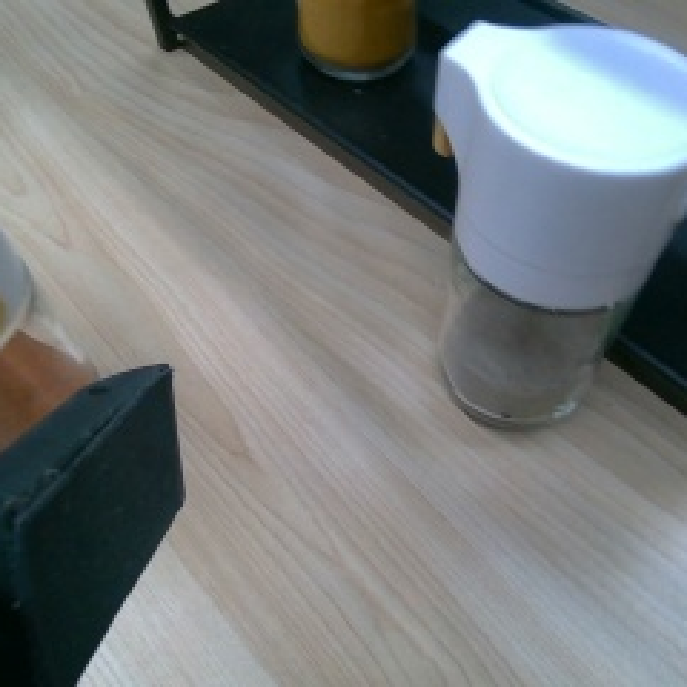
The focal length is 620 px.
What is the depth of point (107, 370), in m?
0.251
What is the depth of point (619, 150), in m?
0.135
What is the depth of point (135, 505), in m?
0.079
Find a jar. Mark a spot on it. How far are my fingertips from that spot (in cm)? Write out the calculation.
Where the fingertips would meet: pixel (445, 391), depth ≈ 11.2 cm
Jar: pixel (353, 32), depth ≈ 31.7 cm
Ahead = object depth − fingertip depth = 31.7 − 11.2 = 20.5 cm
Right of the fingertips ≈ -3.0 cm
Down from the fingertips ≈ -16.8 cm
Distance = √(ahead² + right² + down²) = √(20.5² + (-3.0)² + (-16.8)²) = 26.7 cm
